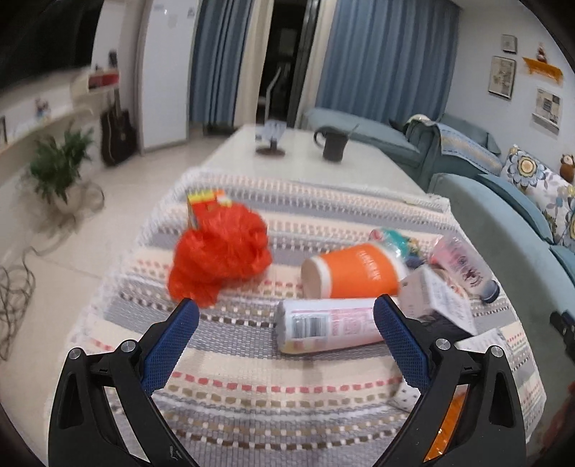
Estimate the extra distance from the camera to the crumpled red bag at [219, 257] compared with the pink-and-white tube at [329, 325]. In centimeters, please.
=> 3.5 cm.
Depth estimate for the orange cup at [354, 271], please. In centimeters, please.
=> 22.2 cm.
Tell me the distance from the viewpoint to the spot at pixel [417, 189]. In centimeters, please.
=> 63.2 cm.
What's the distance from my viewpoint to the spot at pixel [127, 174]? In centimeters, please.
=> 128.2 cm.
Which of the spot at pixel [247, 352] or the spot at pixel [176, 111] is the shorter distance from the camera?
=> The spot at pixel [247, 352].
